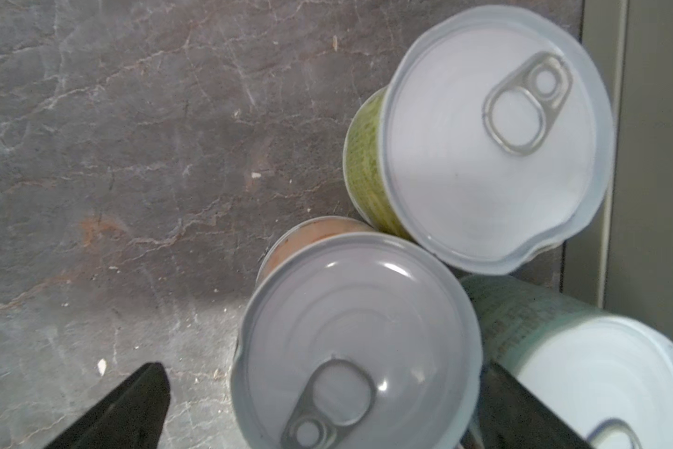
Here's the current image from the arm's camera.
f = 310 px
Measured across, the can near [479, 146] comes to 7.5cm.
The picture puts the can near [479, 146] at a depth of 9.6cm.
